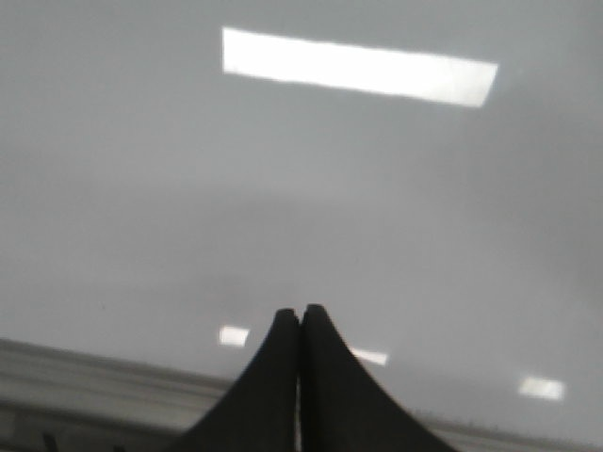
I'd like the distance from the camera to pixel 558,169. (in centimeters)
19.4cm
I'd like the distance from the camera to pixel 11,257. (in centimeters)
17.6cm
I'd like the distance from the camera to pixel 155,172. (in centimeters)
18.3cm
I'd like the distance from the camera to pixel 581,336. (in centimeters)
18.9cm
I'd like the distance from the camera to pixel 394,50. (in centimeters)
19.4cm
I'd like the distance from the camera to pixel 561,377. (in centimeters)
18.7cm
